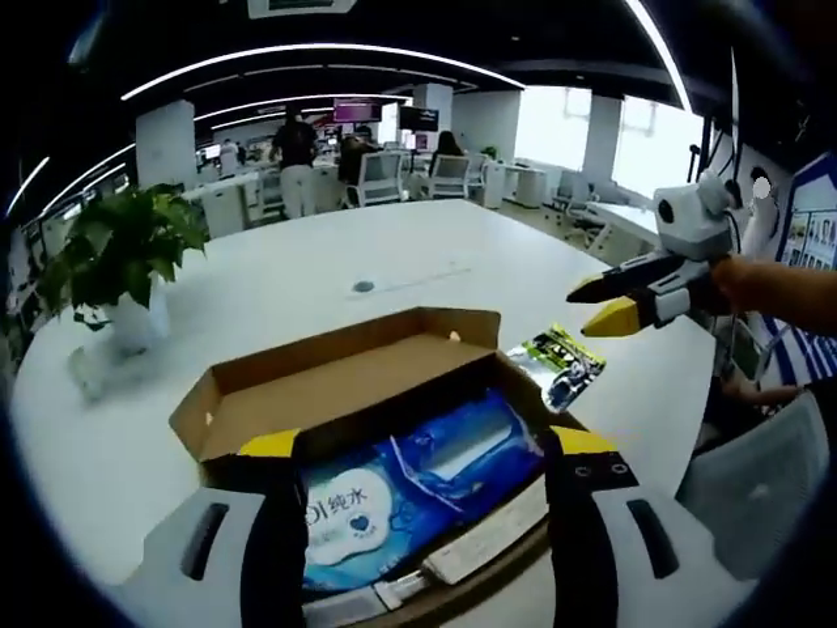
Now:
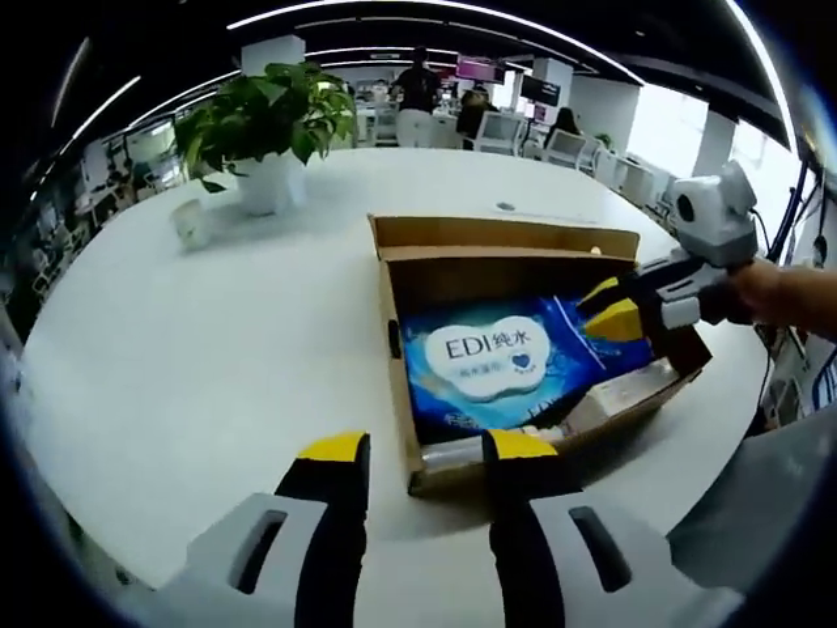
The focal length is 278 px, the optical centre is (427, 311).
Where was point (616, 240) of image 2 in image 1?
[476, 322]
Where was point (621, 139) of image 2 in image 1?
[508, 146]
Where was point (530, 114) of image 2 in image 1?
[411, 145]
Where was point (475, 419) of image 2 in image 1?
[328, 582]
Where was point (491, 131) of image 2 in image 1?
[372, 174]
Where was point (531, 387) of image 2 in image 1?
[376, 547]
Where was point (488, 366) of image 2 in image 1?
[327, 535]
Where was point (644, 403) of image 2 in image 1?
[503, 554]
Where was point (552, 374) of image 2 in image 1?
[399, 528]
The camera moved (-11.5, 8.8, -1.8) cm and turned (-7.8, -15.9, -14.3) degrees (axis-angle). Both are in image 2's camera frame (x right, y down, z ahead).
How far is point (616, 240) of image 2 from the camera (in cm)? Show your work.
In image 1: (476, 322)
Lens distortion: too large to triangulate
Depth ≈ 29.3 cm
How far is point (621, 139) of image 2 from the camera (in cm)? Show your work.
In image 1: (508, 146)
Lens distortion: too large to triangulate
Depth ≈ 372.0 cm
